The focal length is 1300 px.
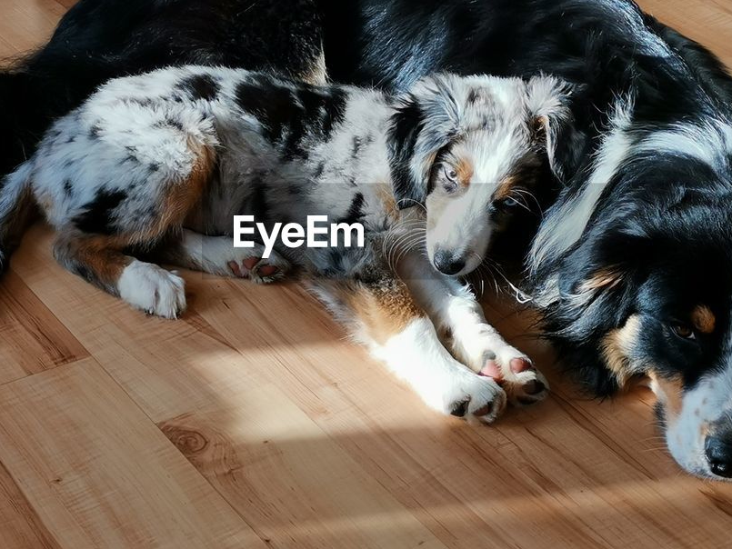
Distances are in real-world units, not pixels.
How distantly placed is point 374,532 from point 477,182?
61cm

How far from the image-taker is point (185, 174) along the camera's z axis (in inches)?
84.4

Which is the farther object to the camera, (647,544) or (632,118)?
(632,118)

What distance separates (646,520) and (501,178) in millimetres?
584

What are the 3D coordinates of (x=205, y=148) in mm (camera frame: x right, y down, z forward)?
(-270, -212, 2186)

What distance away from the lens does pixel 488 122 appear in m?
2.08

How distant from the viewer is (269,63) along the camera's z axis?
2.64 meters

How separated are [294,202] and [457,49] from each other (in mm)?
487

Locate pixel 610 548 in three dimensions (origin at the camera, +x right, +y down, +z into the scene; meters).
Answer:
(0.32, 0.36, 1.70)

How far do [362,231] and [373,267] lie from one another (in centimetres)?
8

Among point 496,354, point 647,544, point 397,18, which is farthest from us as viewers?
point 397,18

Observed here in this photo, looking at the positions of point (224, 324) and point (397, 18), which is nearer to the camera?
point (224, 324)

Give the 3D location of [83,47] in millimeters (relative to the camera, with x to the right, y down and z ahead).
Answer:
(-586, -470, 2680)

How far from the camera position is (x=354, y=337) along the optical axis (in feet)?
6.85

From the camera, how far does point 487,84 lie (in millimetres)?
2165

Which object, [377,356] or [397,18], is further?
[397,18]

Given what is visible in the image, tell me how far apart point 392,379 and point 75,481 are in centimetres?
51

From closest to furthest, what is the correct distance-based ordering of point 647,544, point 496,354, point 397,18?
point 647,544 → point 496,354 → point 397,18

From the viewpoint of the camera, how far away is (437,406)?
1928mm

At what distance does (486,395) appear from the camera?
191cm

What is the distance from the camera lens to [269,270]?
2.22m

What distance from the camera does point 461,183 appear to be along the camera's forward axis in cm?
206

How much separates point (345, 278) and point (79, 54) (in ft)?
2.75
